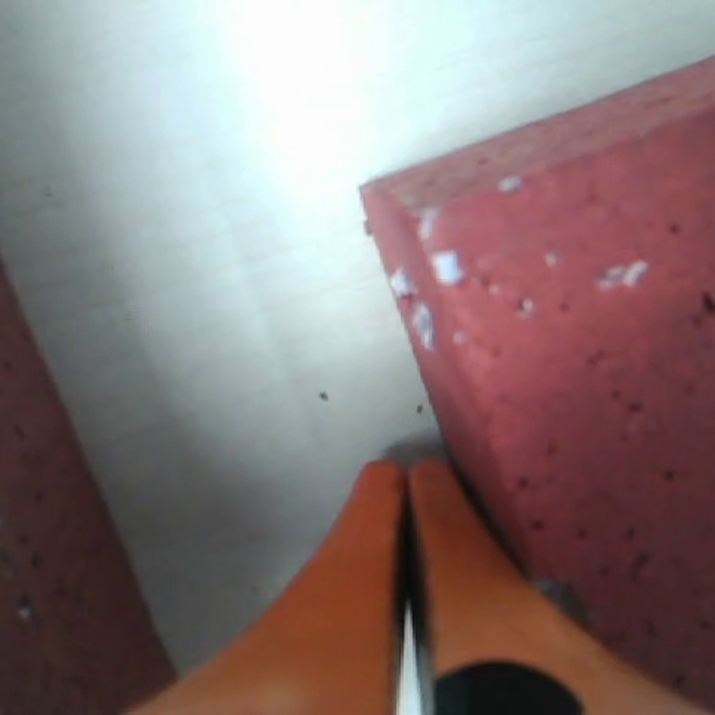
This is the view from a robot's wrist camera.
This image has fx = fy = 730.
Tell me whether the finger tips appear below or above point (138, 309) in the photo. The finger tips appear below point (138, 309) in the photo.
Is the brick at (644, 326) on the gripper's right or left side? Right, no doubt.
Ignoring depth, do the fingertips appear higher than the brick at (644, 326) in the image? No.
